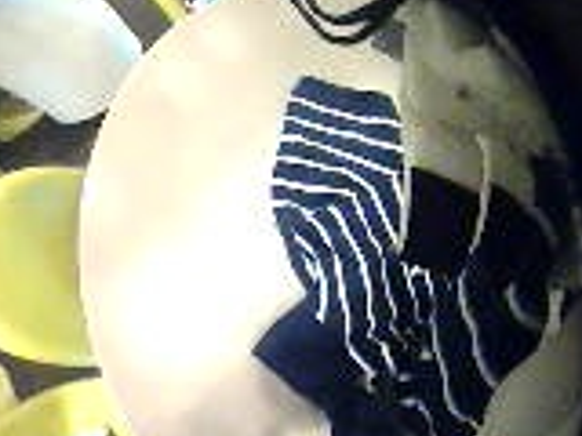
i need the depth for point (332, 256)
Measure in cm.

30.8

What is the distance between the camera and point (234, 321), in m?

0.299

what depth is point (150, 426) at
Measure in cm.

25.0

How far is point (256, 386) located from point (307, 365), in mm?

65

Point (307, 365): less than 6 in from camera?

No

